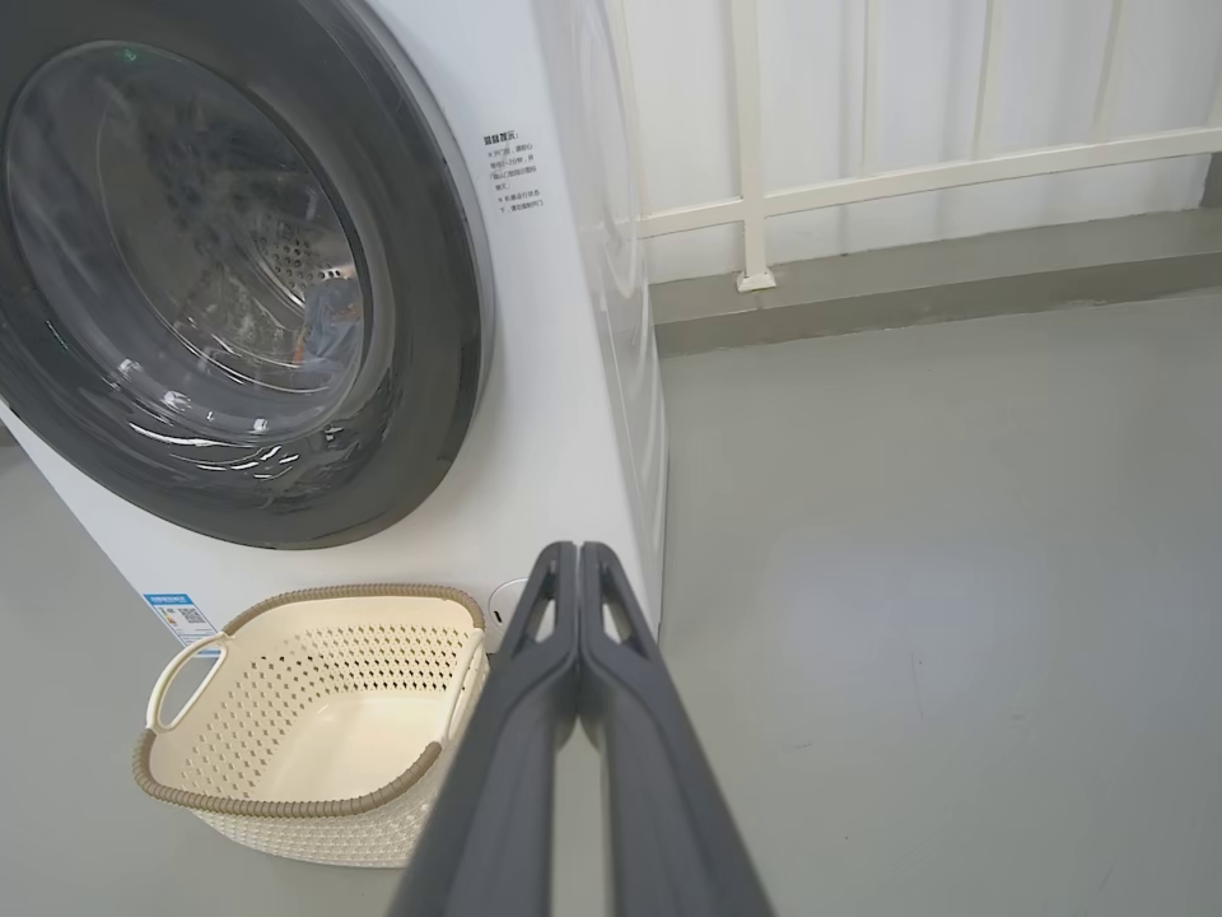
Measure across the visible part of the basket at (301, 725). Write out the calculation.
Physical size ≈ 22.9 cm
Opposite edges: (251, 847), (359, 586)
Apparent size = √((359 − 251)² + (847 − 586)²) = 282 px
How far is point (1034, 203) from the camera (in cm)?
115.4
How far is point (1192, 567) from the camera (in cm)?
56.3
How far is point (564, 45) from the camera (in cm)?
38.1
